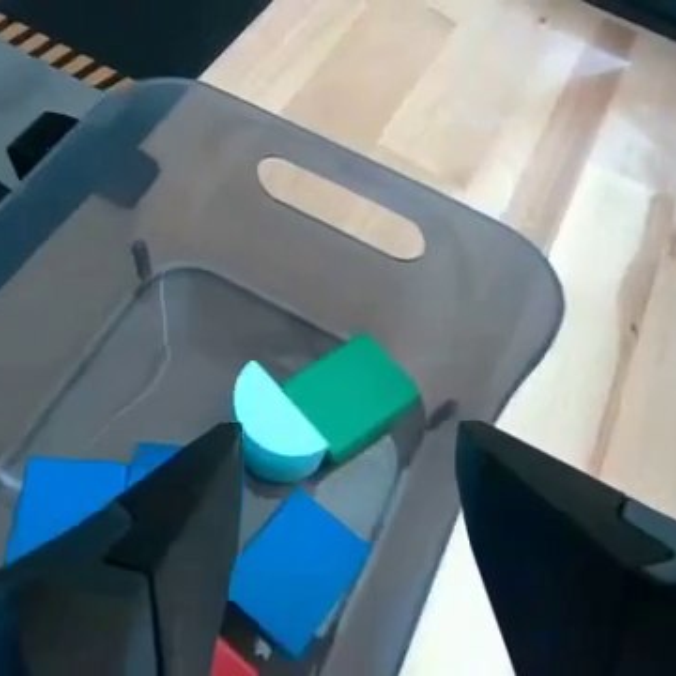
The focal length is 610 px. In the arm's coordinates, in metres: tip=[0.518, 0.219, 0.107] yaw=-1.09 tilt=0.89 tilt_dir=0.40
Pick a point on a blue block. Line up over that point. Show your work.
Blue block: at (299, 564)
Where the gripper would land: (307, 539)
Error right in the image ≈ -0.002 m
Error up in the image ≈ -0.007 m
Image right, in the arm's axes = (cos(yaw), sin(yaw)) = (cos(-1.09), sin(-1.09)) = (0.462, -0.887)
Image up, in the arm's axes = (-sin(yaw), cos(yaw)) = (0.887, 0.462)
Move = error right × image right + error up × image up = -0.002 × (0.462, -0.887) + (-0.007) × (0.887, 0.462) = (-0.007, -0.001) m
New position = tip + move = (0.518, 0.219) + (-0.007, -0.001) = (0.511, 0.218) m
Distance to move = √((-0.007)² + (-0.001)²) = 0.007 m
Lined up to begin with (within 0.02 m)? 0.007 < 0.02, so yes
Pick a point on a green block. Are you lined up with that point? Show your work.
Green block: at (353, 391)
Where the gripper would land: (307, 539)
Error right in the image ≈ 0.016 m
Error up in the image ≈ 0.048 m
Image right, in the arm's axes = (cos(yaw), sin(yaw)) = (cos(-1.09), sin(-1.09)) = (0.462, -0.887)
Image up, in the arm's axes = (-sin(yaw), cos(yaw)) = (0.887, 0.462)
Move = error right × image right + error up × image up = 0.016 × (0.462, -0.887) + 0.048 × (0.887, 0.462) = (0.050, 0.008) m
New position = tip + move = (0.518, 0.219) + (0.050, 0.008) = (0.568, 0.227) m
Distance to move = √(0.050² + 0.008²) = 0.051 m
Lined up (within 0.02 m)? 0.051 ≥ 0.02, so no
